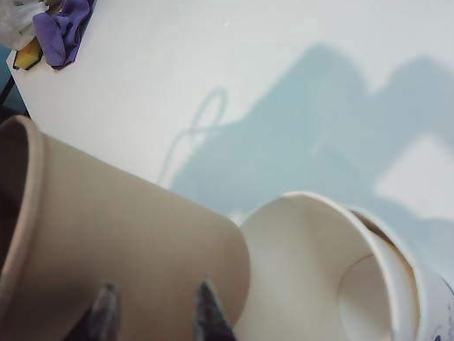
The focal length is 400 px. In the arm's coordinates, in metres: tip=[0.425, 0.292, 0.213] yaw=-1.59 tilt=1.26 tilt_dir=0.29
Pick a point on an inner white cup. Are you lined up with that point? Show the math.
Inner white cup: at (330, 279)
Where the gripper would land if it went straight down: below the image
Error right in the image: about -0.014 m
Error up in the image: about 0.026 m
Image right, in the arm's axes = (cos(yaw), sin(yaw)) = (cos(-1.59), sin(-1.59)) = (-0.019, -1.000)
Image up, in the arm's axes = (-sin(yaw), cos(yaw)) = (1.000, -0.019)
Move = error right * image right + error up * image up = -0.014 * (-0.019, -1.000) + 0.026 * (1.000, -0.019) = (0.026, 0.014) m
Target = tip + move = (0.425, 0.292) + (0.026, 0.014) = (0.451, 0.306) m
Distance to move = sqrt(0.026^2 + 0.014^2) = 0.030 m
Lined up (within 0.02 m)? 0.030 >= 0.02, so no
